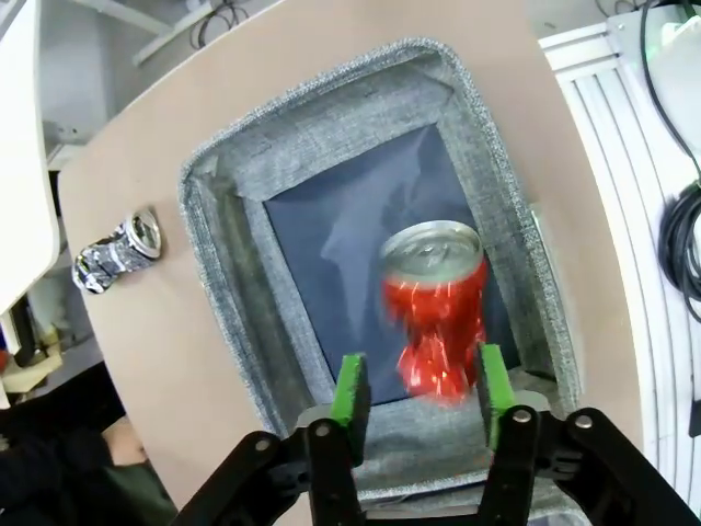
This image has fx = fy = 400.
What depth would a depth sensor at the camera report for point (642,295)?
=> approximately 38.1 centimeters
Measure the straight-line distance from the silver can at (118,250) to point (237,240).
=> approximately 16.4 centimeters
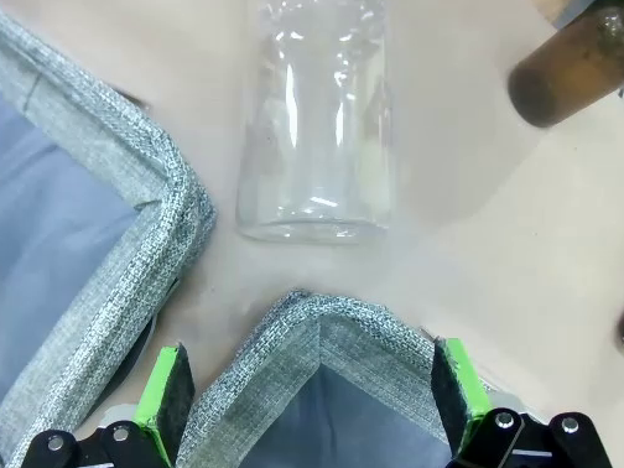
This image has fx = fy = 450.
What depth would a depth sensor at the camera report for point (571,294)?
=> approximately 29.8 centimeters
Measure the straight-line distance from point (531,306) to point (571,294).
=> approximately 4.1 centimeters
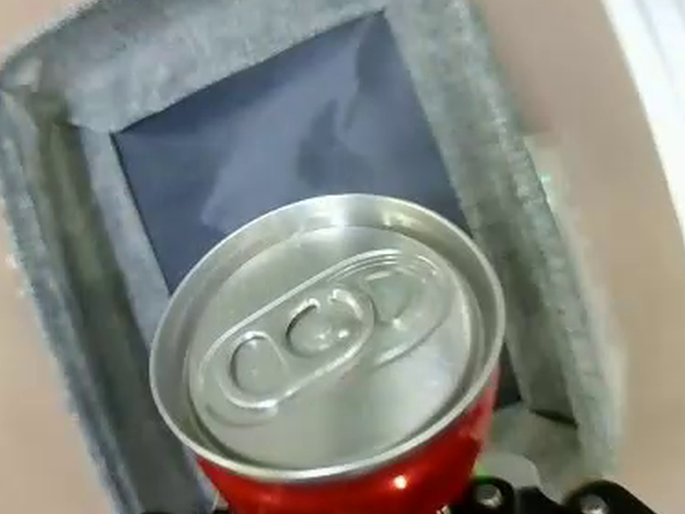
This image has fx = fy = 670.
What depth would a depth sensor at the camera report for point (352,356)?
=> approximately 9.4 centimeters
Measure the straight-line distance from the crushed red can at (328,349) to point (295,494).
=> approximately 2.2 centimeters
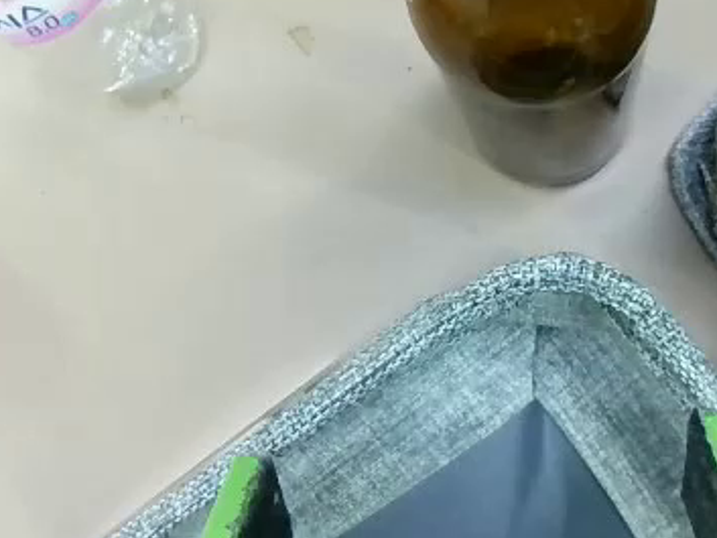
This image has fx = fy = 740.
What depth would a depth sensor at the camera report for point (106,5)?
=> approximately 22.0 centimeters
Measure the straight-line distance from point (96,31) to point (397,415).
=> approximately 16.1 centimeters
